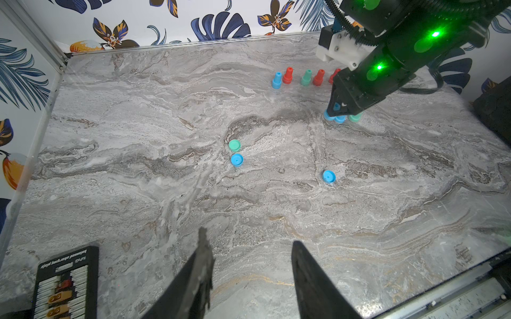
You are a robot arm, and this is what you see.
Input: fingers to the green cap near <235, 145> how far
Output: 310mm
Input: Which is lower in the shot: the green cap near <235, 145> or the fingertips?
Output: the fingertips
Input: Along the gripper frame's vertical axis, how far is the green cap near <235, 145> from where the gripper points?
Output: 82mm down
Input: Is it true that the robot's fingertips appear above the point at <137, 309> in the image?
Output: yes
